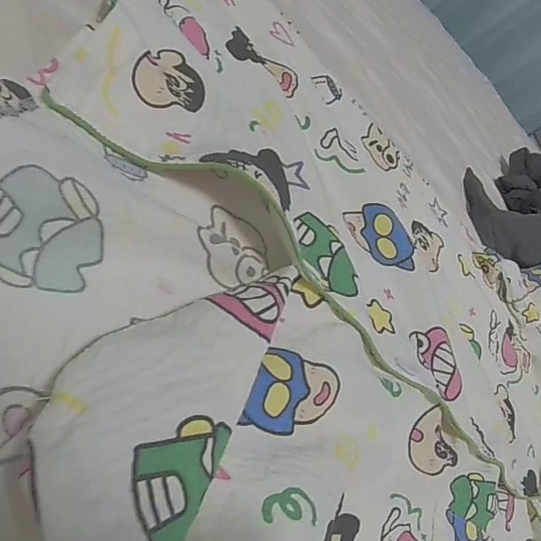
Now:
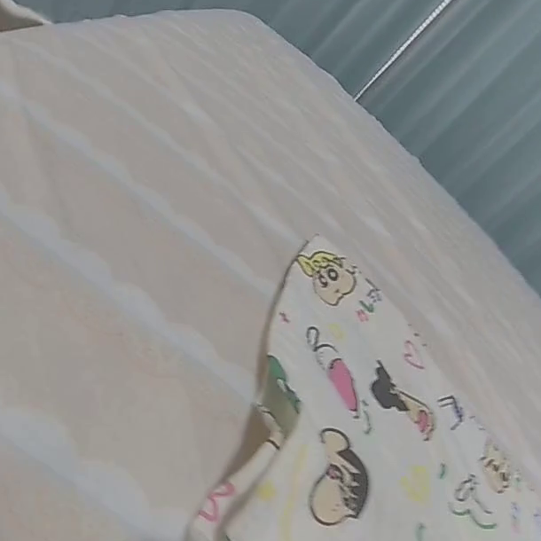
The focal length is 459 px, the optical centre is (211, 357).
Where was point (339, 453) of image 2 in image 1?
[174, 67]
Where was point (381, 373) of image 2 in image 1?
[238, 35]
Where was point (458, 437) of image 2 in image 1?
[333, 110]
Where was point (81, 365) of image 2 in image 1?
out of view
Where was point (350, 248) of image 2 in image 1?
out of view
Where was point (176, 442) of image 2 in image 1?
[11, 36]
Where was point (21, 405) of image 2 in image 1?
out of view
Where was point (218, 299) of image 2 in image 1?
out of view
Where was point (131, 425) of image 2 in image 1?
out of view
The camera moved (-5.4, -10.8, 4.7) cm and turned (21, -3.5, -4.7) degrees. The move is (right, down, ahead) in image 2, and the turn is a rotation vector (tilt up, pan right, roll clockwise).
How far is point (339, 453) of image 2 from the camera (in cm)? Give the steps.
In image 1: (174, 67)
Lens distortion: too large to triangulate
Depth ≈ 20.6 cm
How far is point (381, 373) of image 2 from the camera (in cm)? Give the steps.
In image 1: (238, 35)
Lens distortion: too large to triangulate
Depth ≈ 27.2 cm
